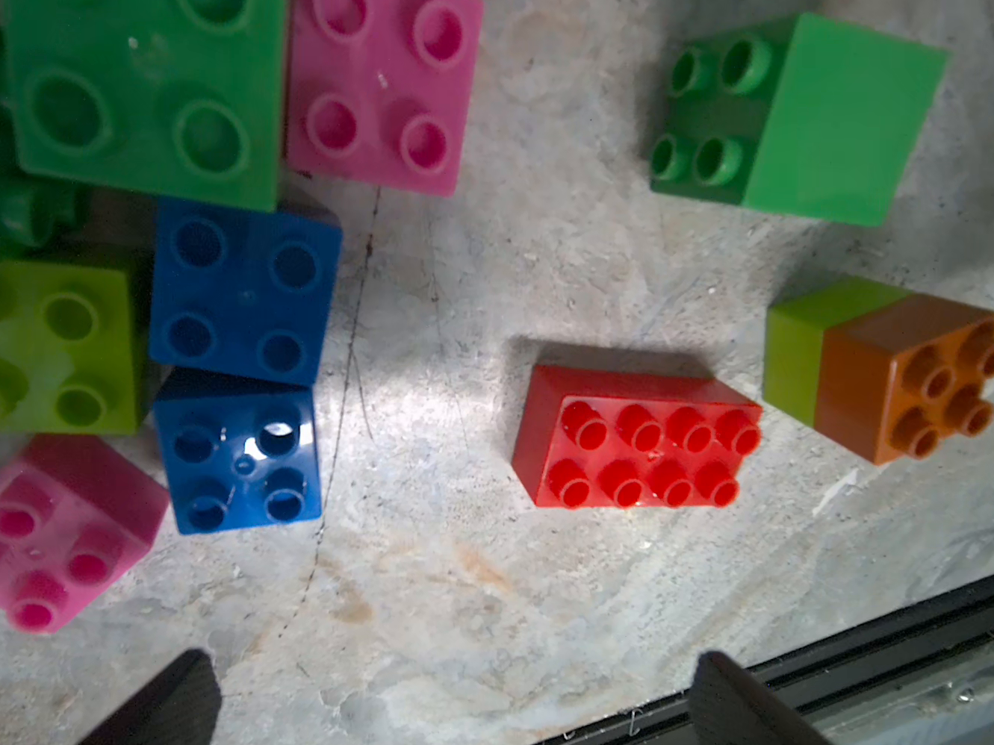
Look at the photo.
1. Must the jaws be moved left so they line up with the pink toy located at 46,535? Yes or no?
yes
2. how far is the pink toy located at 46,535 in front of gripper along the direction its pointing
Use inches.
0.7
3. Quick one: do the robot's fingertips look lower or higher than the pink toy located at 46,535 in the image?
lower
